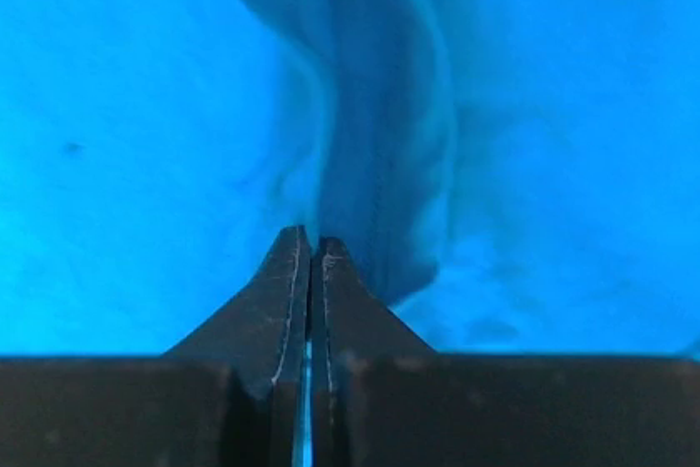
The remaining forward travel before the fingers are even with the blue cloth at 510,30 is 3.7 centimetres.
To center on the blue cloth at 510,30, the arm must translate right.
